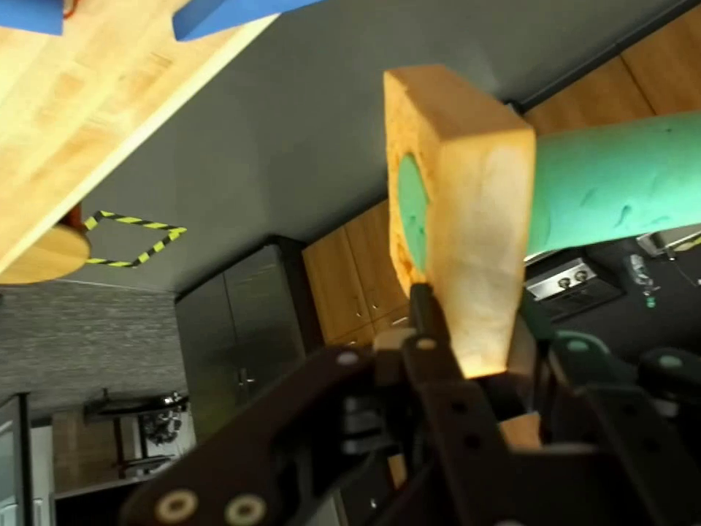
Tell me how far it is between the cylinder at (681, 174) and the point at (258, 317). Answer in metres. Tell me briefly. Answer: Around 3.28 meters, point to point.
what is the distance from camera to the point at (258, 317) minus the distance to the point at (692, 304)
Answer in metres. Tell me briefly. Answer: Roughly 1.09 meters farther from the camera.
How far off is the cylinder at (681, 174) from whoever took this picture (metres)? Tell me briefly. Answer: 0.15 meters or so.
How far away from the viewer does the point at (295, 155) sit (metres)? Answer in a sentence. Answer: It's 2.46 meters away.
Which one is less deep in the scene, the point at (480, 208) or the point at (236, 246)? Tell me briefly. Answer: Closer: the point at (480, 208)
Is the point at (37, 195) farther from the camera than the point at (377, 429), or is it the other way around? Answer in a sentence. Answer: The point at (37, 195) is more distant.
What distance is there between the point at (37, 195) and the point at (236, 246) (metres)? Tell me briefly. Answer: Around 2.42 meters, point to point.
